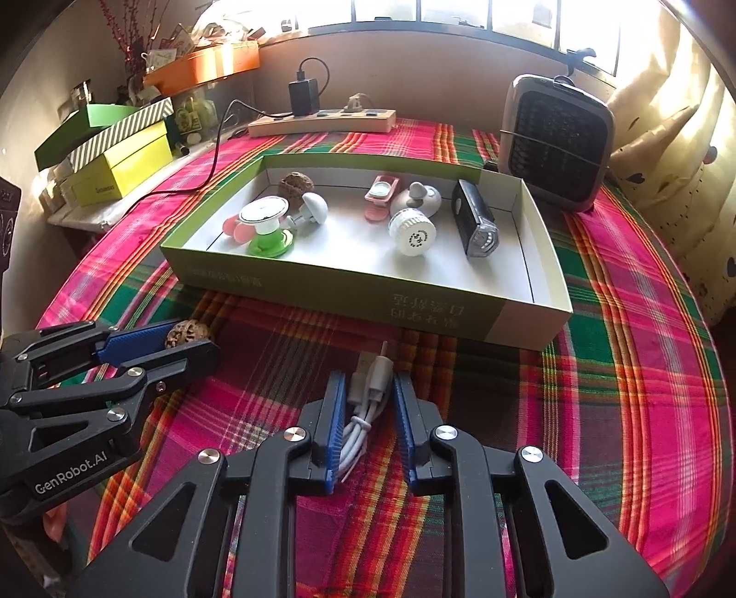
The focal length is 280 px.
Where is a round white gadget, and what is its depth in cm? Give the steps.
Location: (412, 231)
Opposite edges: (396, 245), (427, 218)
Apparent span = sqrt((427 - 396)**2 + (245 - 218)**2) = 41 px
Physical span ~ 2.5 cm
Distance = focal length * physical span / apparent span = 280 * 2.5 / 41 = 17.1 cm
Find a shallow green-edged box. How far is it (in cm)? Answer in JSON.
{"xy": [525, 306], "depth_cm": 11.1}
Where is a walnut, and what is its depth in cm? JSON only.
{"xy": [187, 330], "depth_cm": 12.5}
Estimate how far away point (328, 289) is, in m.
0.136
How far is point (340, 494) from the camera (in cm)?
9.8
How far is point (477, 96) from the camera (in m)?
0.406
